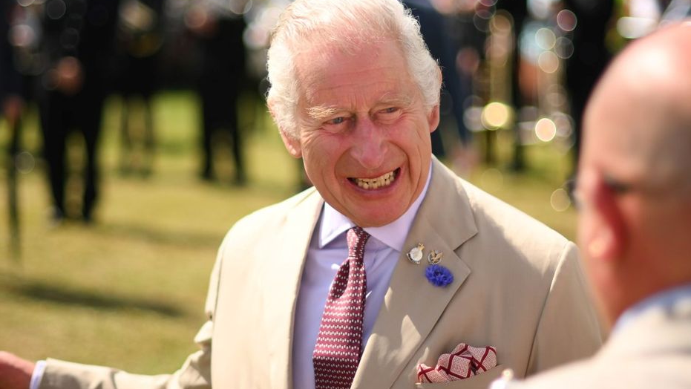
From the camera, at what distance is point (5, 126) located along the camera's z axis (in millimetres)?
15814

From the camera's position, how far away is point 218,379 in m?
2.57

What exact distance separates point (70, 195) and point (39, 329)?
4354 millimetres

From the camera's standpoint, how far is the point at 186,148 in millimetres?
14967

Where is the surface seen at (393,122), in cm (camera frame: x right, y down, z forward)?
(11, -17, 259)

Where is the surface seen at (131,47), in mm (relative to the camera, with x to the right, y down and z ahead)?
(-2538, -1749, 12985)

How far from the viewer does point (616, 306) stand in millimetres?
1304

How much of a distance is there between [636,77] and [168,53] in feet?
56.5

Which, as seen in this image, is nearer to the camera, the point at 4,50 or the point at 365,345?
the point at 365,345

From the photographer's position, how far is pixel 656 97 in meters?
1.20

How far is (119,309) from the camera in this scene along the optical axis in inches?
286

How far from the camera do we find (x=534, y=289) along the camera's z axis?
2356mm

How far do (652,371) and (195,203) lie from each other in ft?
33.3

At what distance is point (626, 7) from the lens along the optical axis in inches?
495

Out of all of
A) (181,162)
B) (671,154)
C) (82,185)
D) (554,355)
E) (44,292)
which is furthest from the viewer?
(181,162)

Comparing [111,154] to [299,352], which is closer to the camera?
[299,352]

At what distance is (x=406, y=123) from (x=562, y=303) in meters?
0.57

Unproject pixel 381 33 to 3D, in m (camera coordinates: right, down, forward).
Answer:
(0.08, -0.37, 2.51)

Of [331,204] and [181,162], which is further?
[181,162]

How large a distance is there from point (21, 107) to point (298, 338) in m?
6.64

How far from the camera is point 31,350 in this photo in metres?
6.37

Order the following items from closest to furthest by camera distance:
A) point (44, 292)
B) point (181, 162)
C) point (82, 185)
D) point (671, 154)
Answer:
1. point (671, 154)
2. point (44, 292)
3. point (82, 185)
4. point (181, 162)

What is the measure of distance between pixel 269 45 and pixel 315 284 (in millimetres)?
632
